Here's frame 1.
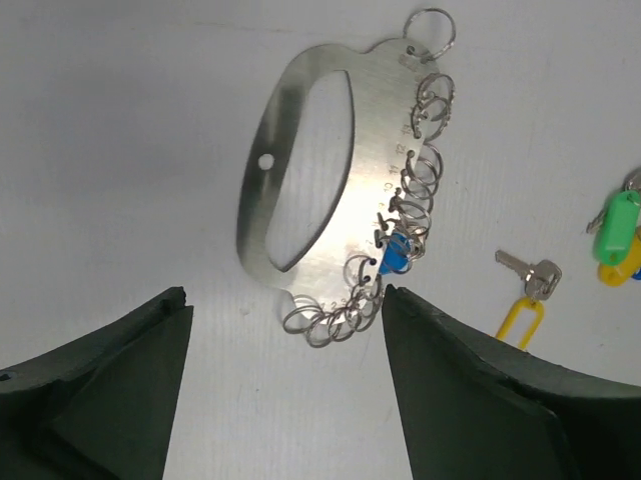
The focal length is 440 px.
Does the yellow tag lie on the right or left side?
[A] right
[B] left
A
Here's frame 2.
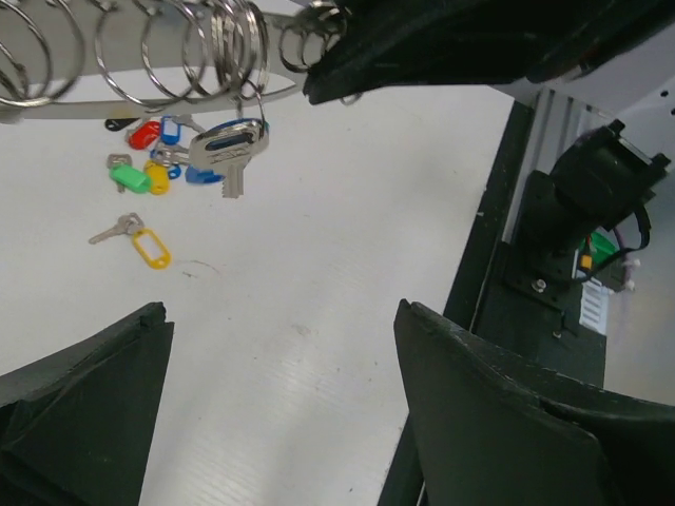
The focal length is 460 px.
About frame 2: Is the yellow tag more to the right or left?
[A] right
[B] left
B
